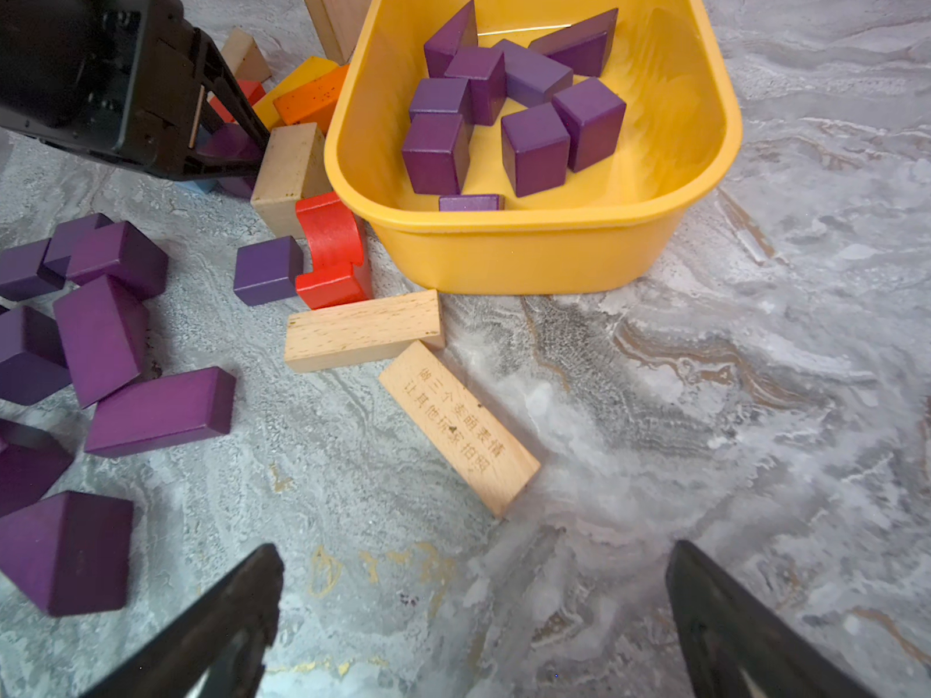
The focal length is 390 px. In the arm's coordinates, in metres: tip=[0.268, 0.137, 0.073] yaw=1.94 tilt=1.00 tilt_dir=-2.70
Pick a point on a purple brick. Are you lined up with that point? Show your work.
Purple brick: at (58, 546)
Spot straight below the gripper: (487, 574)
Gap right in the picture ≈ -0.155 m
Gap up in the picture ≈ 0.006 m
Picture right, in the arm's axes = (cos(yaw), sin(yaw)) = (cos(1.94), sin(1.94)) = (-0.361, 0.933)
Picture up, in the arm's axes = (-sin(yaw), cos(yaw)) = (-0.933, -0.361)
Move = gap right × picture right + gap up × picture up = -0.155 × (-0.361, 0.933) + 0.006 × (-0.933, -0.361) = (0.050, -0.147) m
Target = tip + move = (0.268, 0.137) + (0.050, -0.147) = (0.318, -0.010) m
Length of the move = √(0.050² + (-0.147)²) = 0.155 m
Lined up (within 0.02 m)? 0.155 ≥ 0.02, so no
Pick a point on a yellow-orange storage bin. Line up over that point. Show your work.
Yellow-orange storage bin: at (578, 238)
Spot straight below the gripper: (487, 574)
Gap right in the picture ≈ 0.040 m
Gap up in the picture ≈ 0.103 m
Picture right, in the arm's axes = (cos(yaw), sin(yaw)) = (cos(1.94), sin(1.94)) = (-0.361, 0.933)
Picture up, in the arm's axes = (-sin(yaw), cos(yaw)) = (-0.933, -0.361)
Move = gap right × picture right + gap up × picture up = 0.040 × (-0.361, 0.933) + 0.103 × (-0.933, -0.361) = (-0.111, 0.000) m
Target = tip + move = (0.268, 0.137) + (-0.111, 0.000) = (0.157, 0.137) m
Length of the move = √((-0.111)² + 0.000²) = 0.111 m
Already lined up (within 0.02 m)? 0.111 ≥ 0.02, so no
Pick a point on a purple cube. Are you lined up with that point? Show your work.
Purple cube: at (535, 136)
Spot straight below the gripper: (487, 574)
Gap right in the picture ≈ 0.031 m
Gap up in the picture ≈ 0.182 m
Picture right, in the arm's axes = (cos(yaw), sin(yaw)) = (cos(1.94), sin(1.94)) = (-0.361, 0.933)
Picture up, in the arm's axes = (-sin(yaw), cos(yaw)) = (-0.933, -0.361)
Move = gap right × picture right + gap up × picture up = 0.031 × (-0.361, 0.933) + 0.182 × (-0.933, -0.361) = (-0.181, -0.037) m
Target = tip + move = (0.268, 0.137) + (-0.181, -0.037) = (0.087, 0.100) m
Length of the move = √((-0.181)² + (-0.037)²) = 0.185 m
Lined up (within 0.02 m)? 0.185 ≥ 0.02, so no
